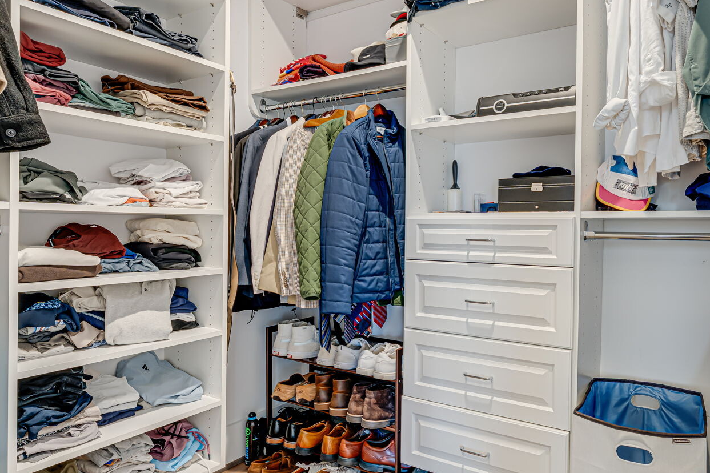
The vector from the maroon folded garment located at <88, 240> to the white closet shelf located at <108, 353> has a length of 1.2 ft.
